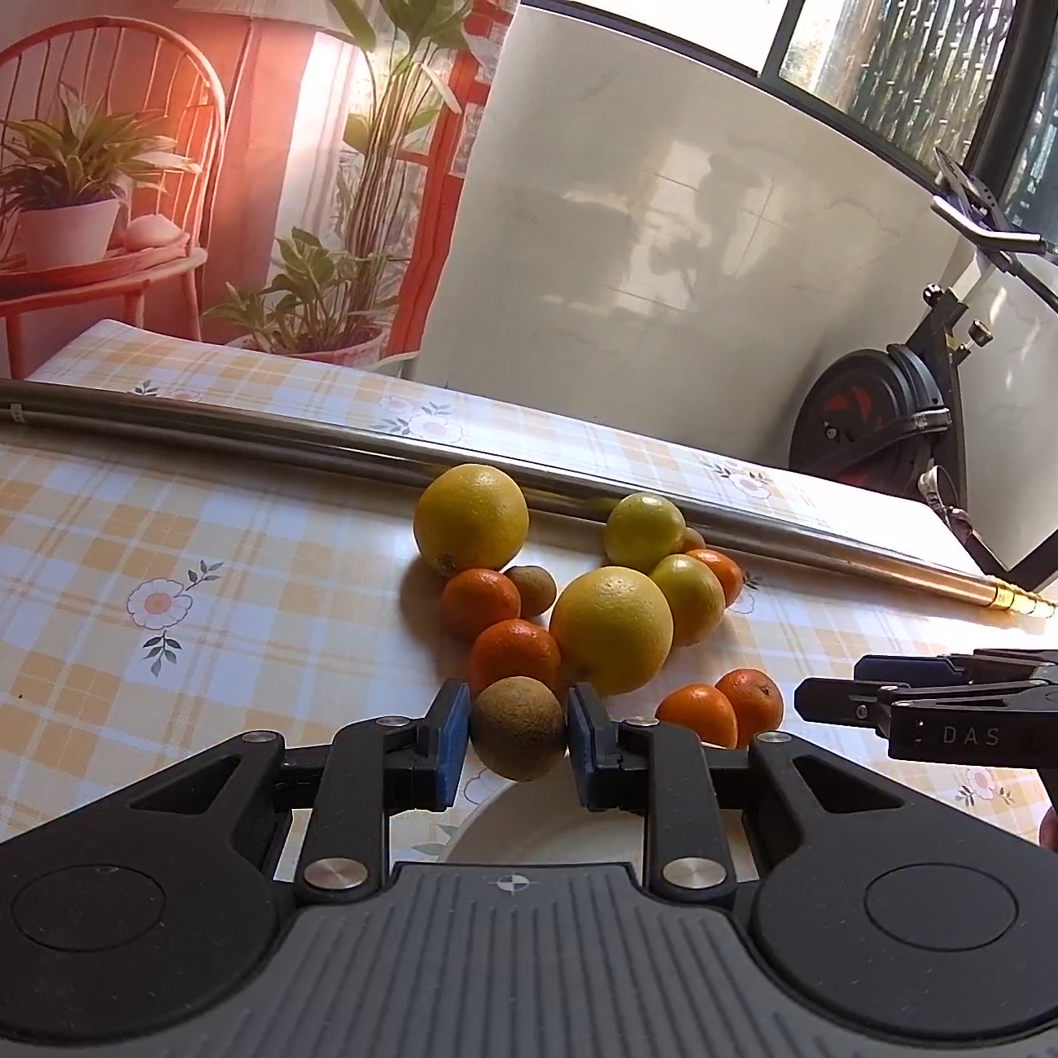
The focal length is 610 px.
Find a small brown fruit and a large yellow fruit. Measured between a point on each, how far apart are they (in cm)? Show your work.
Small brown fruit: pixel (536, 585), depth ≈ 29.2 cm
Large yellow fruit: pixel (614, 626), depth ≈ 25.1 cm
Gap across the image ≈ 3.4 cm
Depth gap = 29.2 - 25.1 = 4.1 cm
Total distance = √(gap across the image² + depth gap²) = √(3.4² + 4.1²) = 5.3 cm
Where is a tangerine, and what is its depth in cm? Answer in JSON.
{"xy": [699, 706], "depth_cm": 24.8}
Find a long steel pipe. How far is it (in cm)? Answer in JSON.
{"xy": [256, 435], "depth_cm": 32.4}
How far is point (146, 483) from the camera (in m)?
0.29
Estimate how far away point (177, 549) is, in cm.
26.9
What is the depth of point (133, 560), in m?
0.26
